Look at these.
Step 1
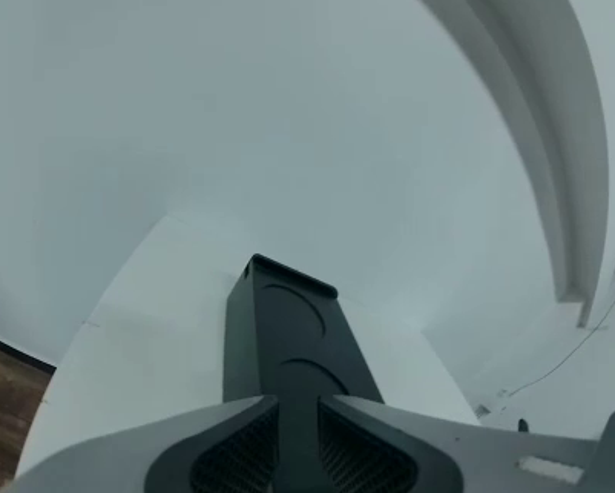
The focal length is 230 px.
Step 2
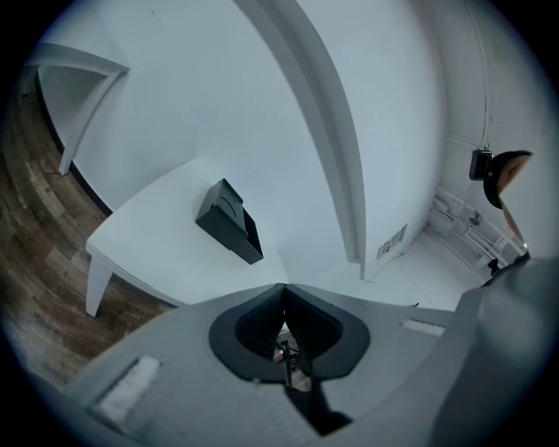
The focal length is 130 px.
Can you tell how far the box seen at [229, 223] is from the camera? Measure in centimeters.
approximately 32.9 cm
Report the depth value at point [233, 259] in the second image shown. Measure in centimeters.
approximately 38.3 cm
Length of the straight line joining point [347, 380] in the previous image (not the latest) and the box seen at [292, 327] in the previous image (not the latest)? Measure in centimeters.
approximately 6.7 cm
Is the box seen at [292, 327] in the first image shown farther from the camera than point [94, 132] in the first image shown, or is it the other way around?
point [94, 132] in the first image shown
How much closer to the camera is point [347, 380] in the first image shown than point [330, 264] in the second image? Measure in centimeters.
112.7 cm
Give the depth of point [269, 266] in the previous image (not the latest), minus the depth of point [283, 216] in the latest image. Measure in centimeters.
-56.4 cm
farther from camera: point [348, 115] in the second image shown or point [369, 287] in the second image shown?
point [369, 287] in the second image shown
